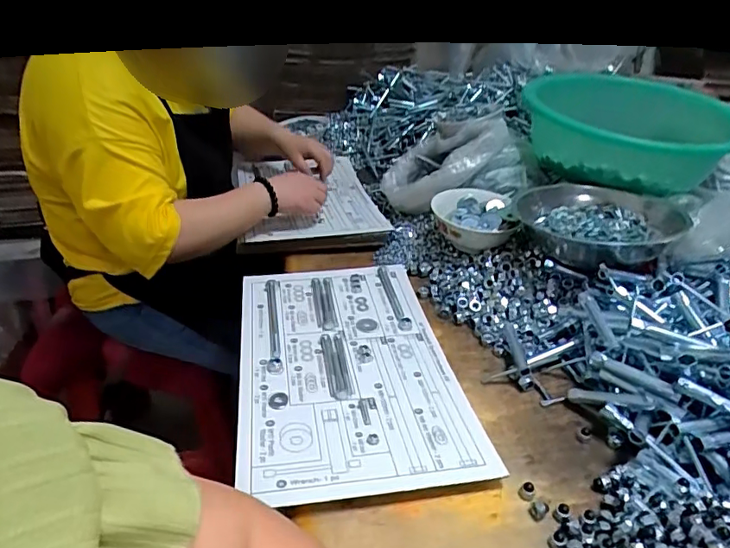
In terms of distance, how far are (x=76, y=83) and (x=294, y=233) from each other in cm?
35.7

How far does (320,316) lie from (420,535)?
0.31 metres

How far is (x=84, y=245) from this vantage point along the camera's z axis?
825 mm

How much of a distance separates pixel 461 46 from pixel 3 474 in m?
1.56

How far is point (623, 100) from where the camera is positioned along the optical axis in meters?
0.94

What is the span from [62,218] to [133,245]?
0.20 meters

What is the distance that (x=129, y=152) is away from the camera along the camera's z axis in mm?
688

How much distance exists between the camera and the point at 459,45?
148.7 cm

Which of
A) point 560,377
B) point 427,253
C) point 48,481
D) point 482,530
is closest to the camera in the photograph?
point 48,481

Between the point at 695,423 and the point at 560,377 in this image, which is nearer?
the point at 695,423

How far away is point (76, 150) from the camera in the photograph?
2.204 ft

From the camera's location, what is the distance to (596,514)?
44.8 centimetres

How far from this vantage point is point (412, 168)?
103.1 cm

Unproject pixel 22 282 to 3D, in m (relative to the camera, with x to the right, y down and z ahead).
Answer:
(-0.874, 0.021, 1.316)

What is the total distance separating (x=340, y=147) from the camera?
1.29 m

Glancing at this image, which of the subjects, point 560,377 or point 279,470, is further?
point 560,377

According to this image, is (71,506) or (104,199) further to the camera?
(104,199)

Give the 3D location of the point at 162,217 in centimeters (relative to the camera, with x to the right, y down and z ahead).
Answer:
(-26.7, -7.4, 68.3)

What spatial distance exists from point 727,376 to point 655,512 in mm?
152

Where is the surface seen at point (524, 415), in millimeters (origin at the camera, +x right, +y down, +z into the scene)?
(172, 152, 564)

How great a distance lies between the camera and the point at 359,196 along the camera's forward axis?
1024 millimetres

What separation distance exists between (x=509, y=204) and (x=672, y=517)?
1.577 feet

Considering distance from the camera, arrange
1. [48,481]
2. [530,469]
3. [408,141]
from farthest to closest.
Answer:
[408,141] > [530,469] > [48,481]
